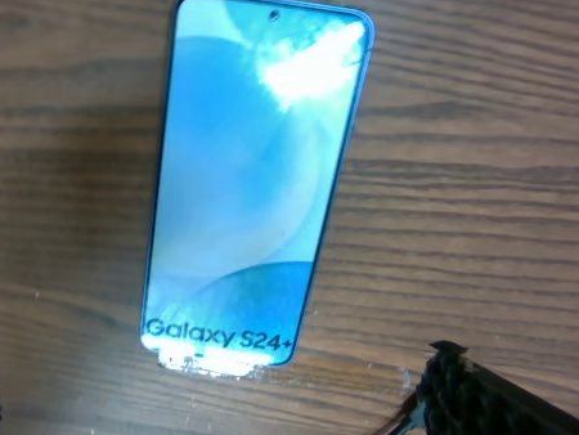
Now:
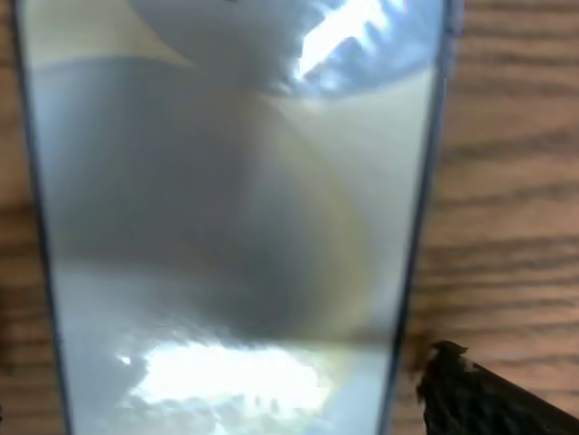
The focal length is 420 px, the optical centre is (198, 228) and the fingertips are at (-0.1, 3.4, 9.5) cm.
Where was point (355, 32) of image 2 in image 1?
[325, 45]
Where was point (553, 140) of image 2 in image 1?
[416, 110]
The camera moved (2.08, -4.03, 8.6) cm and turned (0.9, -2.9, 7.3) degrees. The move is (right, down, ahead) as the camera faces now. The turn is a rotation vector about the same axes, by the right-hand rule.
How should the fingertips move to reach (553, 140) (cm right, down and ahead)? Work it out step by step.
In image 1: (416, 110)
Lens distortion: small
With the camera's turn undone = (416, 110) rotated by (-0.9, 2.9, -7.3) degrees = (426, 85)
Disparity in x = 426 − 553 = -127 px
Pixels from centre = 426 − 198 = 228 px
Depth = (focal length × move right − pixels from centre × move ahead) ÷ disparity = (420 × 2.08 − 228 × 8.6) ÷ (-127) = (873.6 − 1960.8) ÷ (-127) = -1087.2 ÷ (-127) = 8.6 cm
Right of the camera = (x − centre x) × depth ÷ focal length = (553 − 198) × 8.6 ÷ 420 = 7.3 cm
Down from the camera = (y − centre y) × depth ÷ focal length = (140 − 228) × 8.6 ÷ 420 = -1.8 cm
Offset = (right, down, depth) − fingertips = (7.3, -1.8, 8.6) − (-0.1, 3.4, 9.5) = (7.4, -5.2, -0.9) cm
Between the fingers? no
